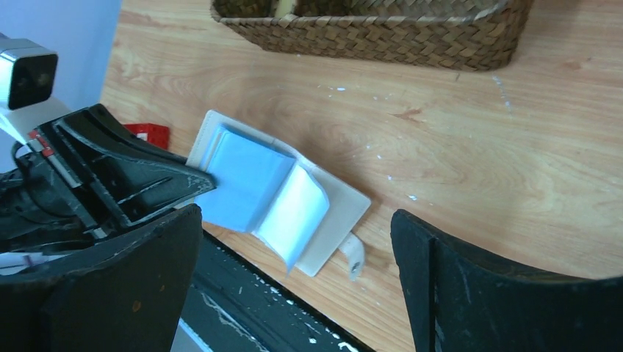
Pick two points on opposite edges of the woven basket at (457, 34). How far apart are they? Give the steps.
Actual span ≈ 24.1 cm
Edge pixels: (242, 35), (519, 35)
Apparent span = 519 − 242 = 277 px
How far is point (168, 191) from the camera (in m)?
0.27
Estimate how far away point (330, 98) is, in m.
0.32
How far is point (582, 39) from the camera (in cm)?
20.9
